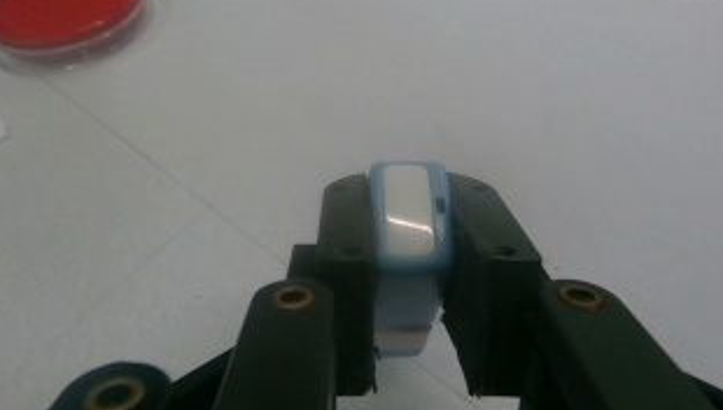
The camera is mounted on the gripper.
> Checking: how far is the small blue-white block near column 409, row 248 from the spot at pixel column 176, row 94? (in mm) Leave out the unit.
174
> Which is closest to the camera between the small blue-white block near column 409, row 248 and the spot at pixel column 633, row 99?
small blue-white block near column 409, row 248
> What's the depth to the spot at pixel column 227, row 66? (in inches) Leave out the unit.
9.3
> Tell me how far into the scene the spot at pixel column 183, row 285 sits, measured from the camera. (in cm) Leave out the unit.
17.3
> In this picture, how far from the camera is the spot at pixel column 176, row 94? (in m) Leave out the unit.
0.226
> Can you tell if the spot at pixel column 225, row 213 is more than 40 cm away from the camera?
No.
